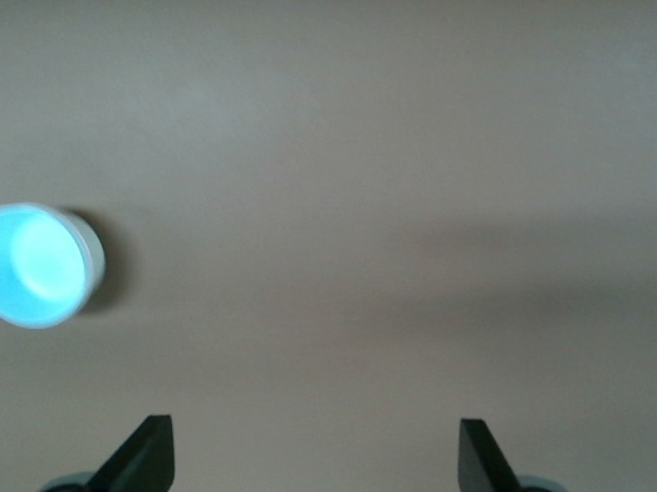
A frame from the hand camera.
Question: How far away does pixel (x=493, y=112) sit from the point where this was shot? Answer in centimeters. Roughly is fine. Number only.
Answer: 48

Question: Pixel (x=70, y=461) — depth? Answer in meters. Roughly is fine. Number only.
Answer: 0.60

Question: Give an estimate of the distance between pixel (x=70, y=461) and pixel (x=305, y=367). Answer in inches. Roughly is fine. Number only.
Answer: 12

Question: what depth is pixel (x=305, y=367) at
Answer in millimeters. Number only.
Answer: 546

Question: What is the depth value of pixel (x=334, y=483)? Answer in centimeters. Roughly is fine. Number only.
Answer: 56

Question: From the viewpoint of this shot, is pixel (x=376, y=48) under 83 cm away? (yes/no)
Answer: Yes.

